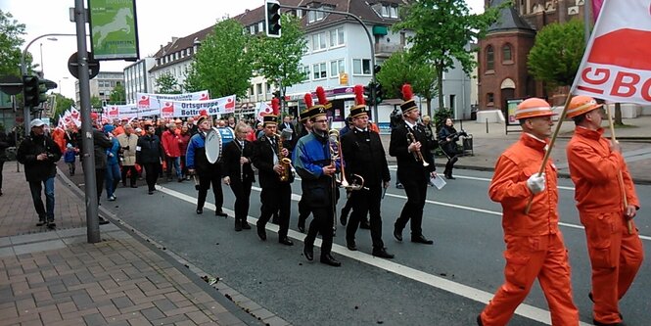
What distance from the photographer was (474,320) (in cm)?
482

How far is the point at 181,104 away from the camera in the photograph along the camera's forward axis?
23.0 m

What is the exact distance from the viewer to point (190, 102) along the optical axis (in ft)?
76.3

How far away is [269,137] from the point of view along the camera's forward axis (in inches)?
338

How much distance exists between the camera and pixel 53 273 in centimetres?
657

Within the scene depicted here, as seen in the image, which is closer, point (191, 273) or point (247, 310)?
point (247, 310)

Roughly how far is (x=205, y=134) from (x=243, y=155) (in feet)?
7.85

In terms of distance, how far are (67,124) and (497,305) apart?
87.5ft

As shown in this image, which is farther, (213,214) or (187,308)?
(213,214)

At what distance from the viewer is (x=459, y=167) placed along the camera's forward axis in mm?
18172

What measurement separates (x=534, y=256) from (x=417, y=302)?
168 centimetres

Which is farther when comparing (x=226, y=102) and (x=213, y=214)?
(x=226, y=102)

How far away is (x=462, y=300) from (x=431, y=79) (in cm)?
5036

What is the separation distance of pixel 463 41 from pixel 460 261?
61.9 ft

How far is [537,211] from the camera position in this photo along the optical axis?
3955mm

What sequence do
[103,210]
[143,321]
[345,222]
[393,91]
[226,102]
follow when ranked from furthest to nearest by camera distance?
1. [393,91]
2. [226,102]
3. [103,210]
4. [345,222]
5. [143,321]

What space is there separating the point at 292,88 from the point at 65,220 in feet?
184

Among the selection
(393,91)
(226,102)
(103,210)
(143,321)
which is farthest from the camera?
(393,91)

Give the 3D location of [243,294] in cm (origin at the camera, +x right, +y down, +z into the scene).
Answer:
(-82, 130, 585)

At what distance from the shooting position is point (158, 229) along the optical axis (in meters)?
9.67

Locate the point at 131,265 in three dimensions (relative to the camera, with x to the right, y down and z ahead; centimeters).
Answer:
(-223, 118, 677)

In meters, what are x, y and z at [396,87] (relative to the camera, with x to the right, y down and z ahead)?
(6.62, -6.98, 54.44)

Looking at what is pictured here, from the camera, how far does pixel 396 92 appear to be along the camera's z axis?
54.6 meters
